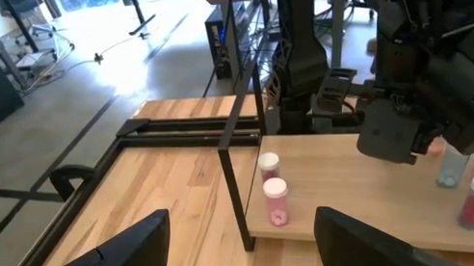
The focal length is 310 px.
* **the pink bottle at (x=274, y=187) left/right from fingers:** Right by 2 inches.
